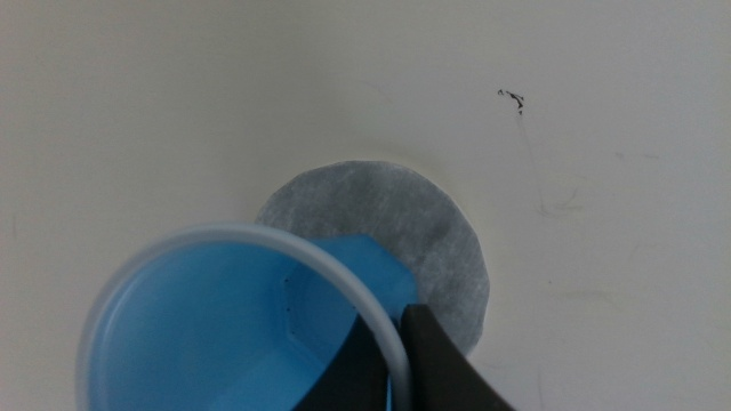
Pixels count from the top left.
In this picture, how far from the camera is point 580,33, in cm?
about 16.4 cm
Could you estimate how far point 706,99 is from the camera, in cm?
about 15.9 cm
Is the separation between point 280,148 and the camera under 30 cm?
yep
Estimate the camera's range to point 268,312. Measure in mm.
about 169 mm
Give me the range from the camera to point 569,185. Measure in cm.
about 16.8 cm
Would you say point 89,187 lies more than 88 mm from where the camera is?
yep
